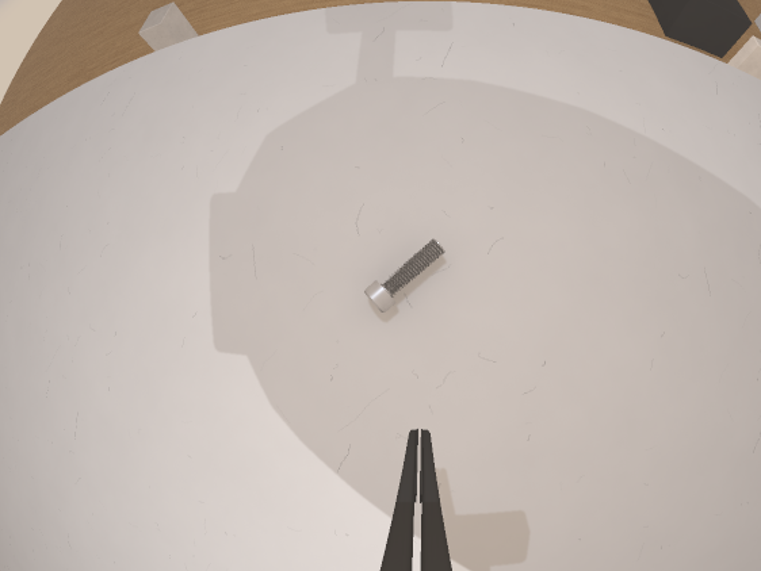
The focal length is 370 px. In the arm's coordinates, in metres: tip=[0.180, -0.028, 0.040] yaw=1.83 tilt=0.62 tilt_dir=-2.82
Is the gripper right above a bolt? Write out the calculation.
Bolt: pixel (404, 276)
Where the gripper would land, going straight down: (425, 401)
Offset right in the picture ~ -0.015 m
Offset up in the picture ~ 0.076 m
Picture right, in the arm's axes = (cos(yaw), sin(yaw)) = (cos(1.83), sin(1.83)) = (-0.256, 0.967)
Picture up, in the arm's axes = (-sin(yaw), cos(yaw)) = (-0.967, -0.256)
Move = offset right * picture right + offset up * picture up = -0.015 * (-0.256, 0.967) + 0.076 * (-0.967, -0.256) = (-0.070, -0.034) m
Target = tip + move = (0.180, -0.028) + (-0.070, -0.034) = (0.110, -0.062) m
Distance to move = sqrt((-0.070)**2 + (-0.034)**2) = 0.078 m
Lined up (within 0.02 m)? 0.078 >= 0.02, so no
